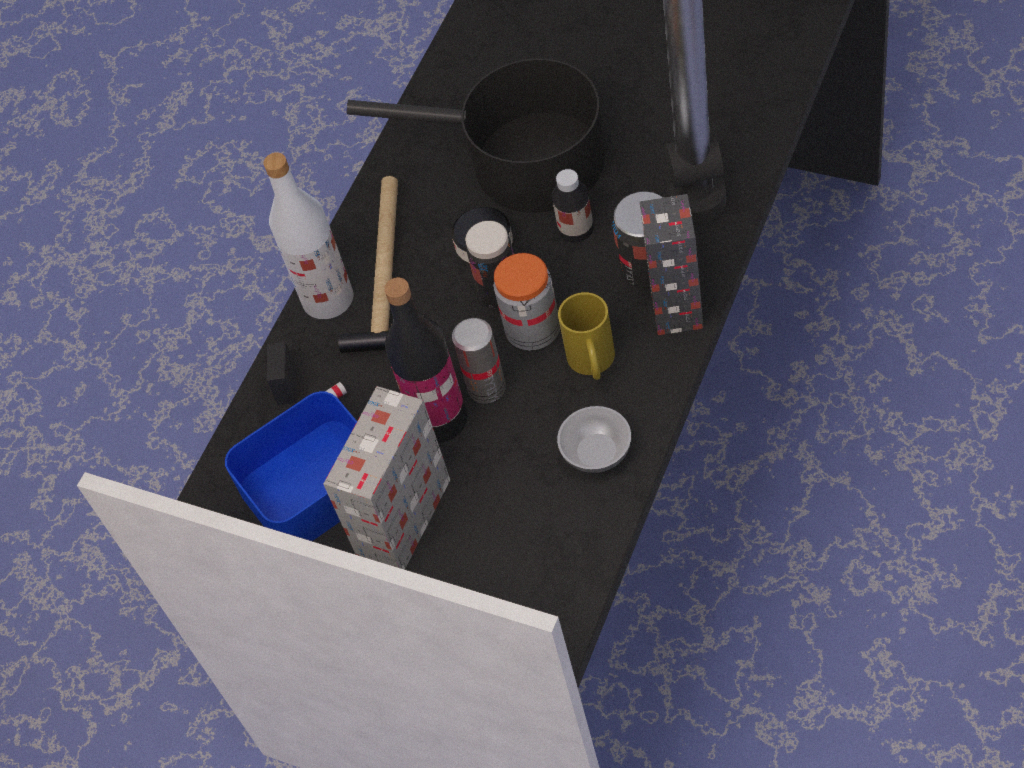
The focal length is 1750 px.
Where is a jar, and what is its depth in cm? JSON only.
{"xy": [487, 256], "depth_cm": 236.3}
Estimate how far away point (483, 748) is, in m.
2.39
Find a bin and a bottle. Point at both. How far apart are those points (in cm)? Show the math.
Bin: at (293, 466), depth ≈ 236.4 cm
Bottle: at (423, 362), depth ≈ 220.1 cm
Gap in the image plane ≈ 23.1 cm
Depth gap = 236.4 − 220.1 = 16.3 cm
Straight-line distance = √(gap in the image plane² + depth gap²) = √(23.1² + 16.3²) = 28.3 cm
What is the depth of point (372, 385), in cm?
242.3
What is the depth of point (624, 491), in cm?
227.3
